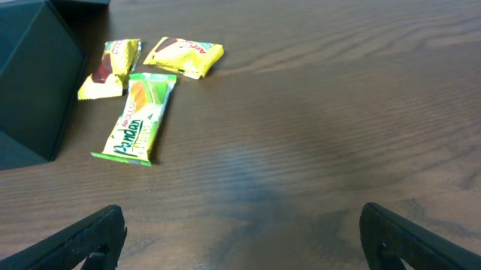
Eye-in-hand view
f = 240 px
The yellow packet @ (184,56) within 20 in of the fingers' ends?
yes

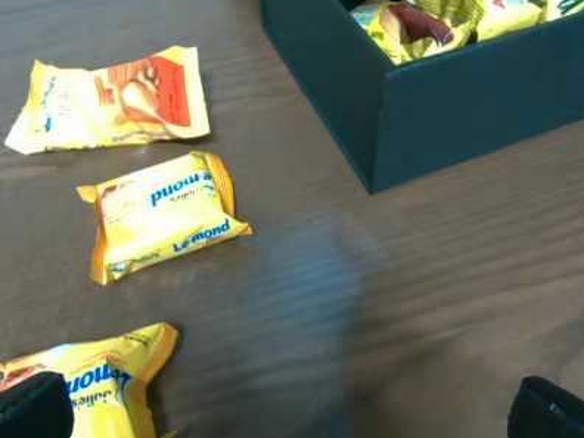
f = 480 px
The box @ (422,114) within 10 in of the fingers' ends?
yes

